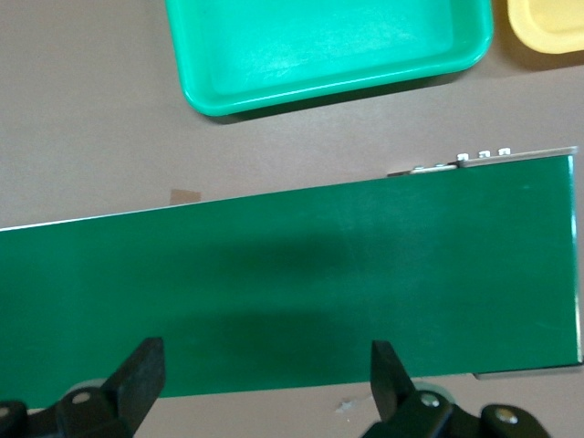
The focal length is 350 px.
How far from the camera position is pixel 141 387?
0.417ft

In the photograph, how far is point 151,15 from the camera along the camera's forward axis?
314 mm

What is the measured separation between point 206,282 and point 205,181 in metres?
0.10

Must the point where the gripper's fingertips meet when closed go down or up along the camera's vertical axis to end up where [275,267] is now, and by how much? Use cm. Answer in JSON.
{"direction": "up", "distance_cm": 2.5}

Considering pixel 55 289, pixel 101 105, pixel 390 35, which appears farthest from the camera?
pixel 101 105

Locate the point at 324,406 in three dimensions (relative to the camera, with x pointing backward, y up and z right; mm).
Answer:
(-345, -183, 29)

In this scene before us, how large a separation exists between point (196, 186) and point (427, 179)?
202mm

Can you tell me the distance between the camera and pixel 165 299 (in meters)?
0.27

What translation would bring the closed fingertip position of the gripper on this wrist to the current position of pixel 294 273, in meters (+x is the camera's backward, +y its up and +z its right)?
(-0.095, 0.021, 0.011)

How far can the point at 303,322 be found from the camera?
0.26 meters

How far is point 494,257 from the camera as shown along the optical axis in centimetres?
24.7

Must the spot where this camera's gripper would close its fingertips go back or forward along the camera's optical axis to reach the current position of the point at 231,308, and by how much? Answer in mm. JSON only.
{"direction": "forward", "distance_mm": 102}

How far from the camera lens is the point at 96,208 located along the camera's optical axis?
34.0 cm

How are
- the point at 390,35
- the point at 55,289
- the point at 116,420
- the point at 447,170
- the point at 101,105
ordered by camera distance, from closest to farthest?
the point at 116,420 < the point at 447,170 < the point at 55,289 < the point at 390,35 < the point at 101,105

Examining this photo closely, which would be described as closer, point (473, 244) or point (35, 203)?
point (473, 244)

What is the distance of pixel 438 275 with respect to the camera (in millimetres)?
251

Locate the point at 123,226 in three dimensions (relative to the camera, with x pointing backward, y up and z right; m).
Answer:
(-0.266, -0.005, -0.129)

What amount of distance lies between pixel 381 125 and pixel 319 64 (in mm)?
76

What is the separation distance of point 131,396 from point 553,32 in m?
0.38

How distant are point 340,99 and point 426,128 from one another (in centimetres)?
7.9

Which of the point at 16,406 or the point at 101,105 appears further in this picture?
the point at 101,105

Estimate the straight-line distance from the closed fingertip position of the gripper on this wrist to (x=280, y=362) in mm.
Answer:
114

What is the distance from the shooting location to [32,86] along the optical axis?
0.33 metres

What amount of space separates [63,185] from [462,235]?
357mm

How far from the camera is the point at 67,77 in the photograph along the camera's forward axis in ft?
1.07

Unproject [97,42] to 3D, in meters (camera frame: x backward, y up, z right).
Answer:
(-0.321, 0.164, -0.181)

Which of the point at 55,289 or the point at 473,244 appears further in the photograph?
the point at 55,289
